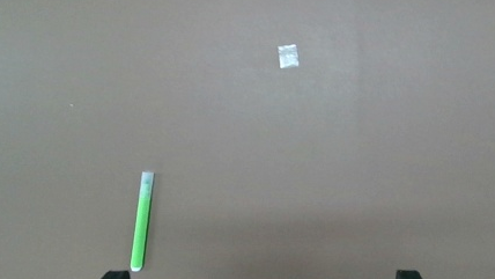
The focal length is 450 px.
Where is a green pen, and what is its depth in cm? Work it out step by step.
Location: (146, 181)
Endpoints: (136, 271), (148, 171)
Apparent span = sqrt((148 - 136)**2 + (271 - 171)**2) = 101 px
Actual span ~ 13.5 cm
Depth = focal length * actual span / apparent span = 450 * 13.5 / 101 = 60.1 cm
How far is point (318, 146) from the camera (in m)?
0.591
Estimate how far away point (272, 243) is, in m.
0.592
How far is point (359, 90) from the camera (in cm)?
59.0
